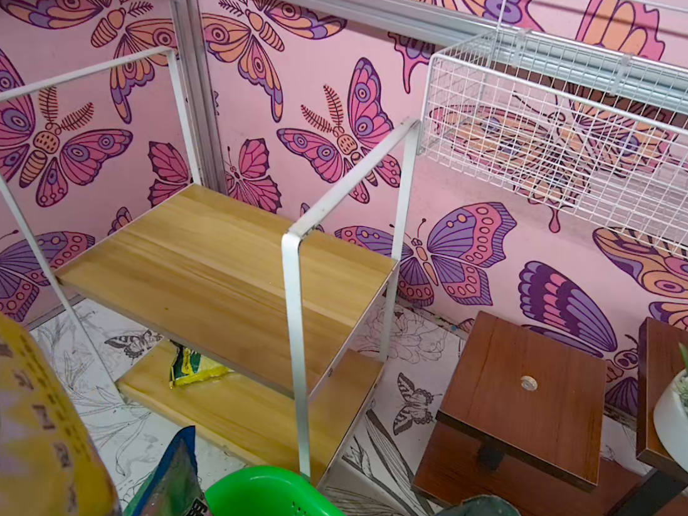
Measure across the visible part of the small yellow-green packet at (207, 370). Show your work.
True size ~ 6.7 cm
Edges: (172, 365), (227, 373)
Size in the image = sqrt((227 - 172)**2 + (373 - 365)**2) = 56 px
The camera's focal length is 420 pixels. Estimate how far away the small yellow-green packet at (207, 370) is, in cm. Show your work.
Distance from the camera = focal length * true size / size in the image = 420 * 6.7 / 56 = 50.2 cm
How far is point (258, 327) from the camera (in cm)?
39.0
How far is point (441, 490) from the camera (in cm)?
50.8
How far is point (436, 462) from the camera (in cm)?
53.0
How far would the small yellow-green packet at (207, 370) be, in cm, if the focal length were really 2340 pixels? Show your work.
Distance from the camera = focal length * true size / size in the image = 2340 * 6.7 / 56 = 280.0 cm
